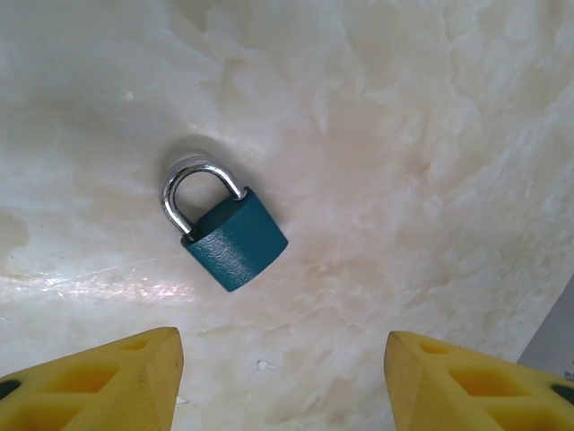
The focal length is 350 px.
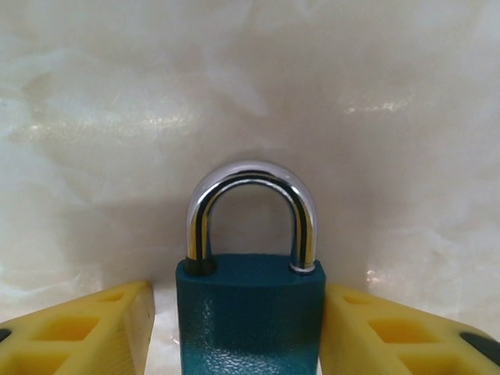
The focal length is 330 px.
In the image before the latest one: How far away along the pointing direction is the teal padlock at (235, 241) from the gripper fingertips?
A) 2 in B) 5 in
A
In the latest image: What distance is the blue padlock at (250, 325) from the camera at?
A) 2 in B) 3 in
B
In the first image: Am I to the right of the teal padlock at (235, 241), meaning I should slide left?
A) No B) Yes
B
